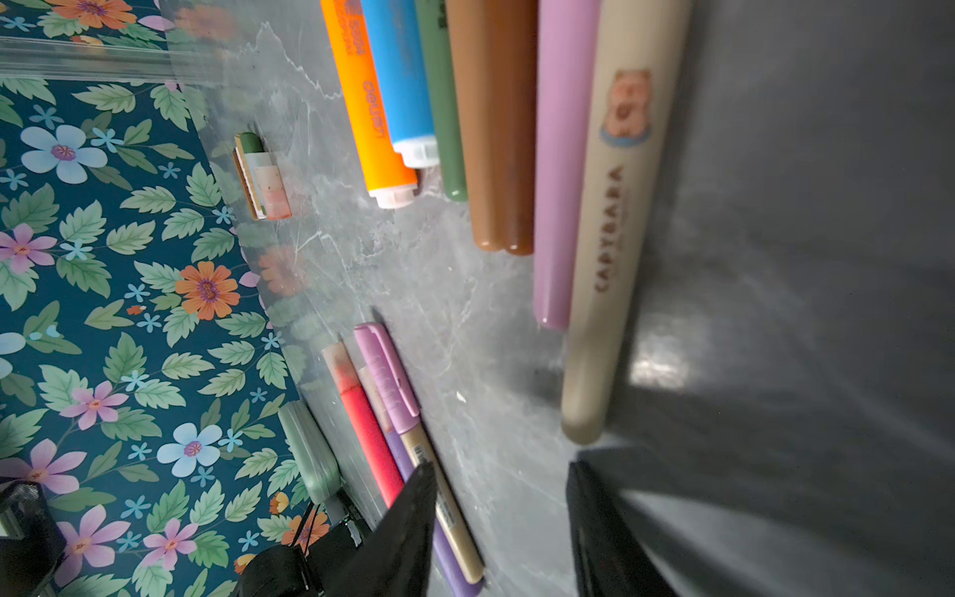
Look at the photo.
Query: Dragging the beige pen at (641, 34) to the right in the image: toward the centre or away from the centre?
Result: away from the centre
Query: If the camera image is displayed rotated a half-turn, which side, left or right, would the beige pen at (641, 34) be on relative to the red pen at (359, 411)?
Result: left
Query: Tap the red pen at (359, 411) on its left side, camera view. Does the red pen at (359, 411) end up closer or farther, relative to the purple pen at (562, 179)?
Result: closer
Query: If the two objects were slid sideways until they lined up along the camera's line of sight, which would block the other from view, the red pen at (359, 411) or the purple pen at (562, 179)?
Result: the purple pen
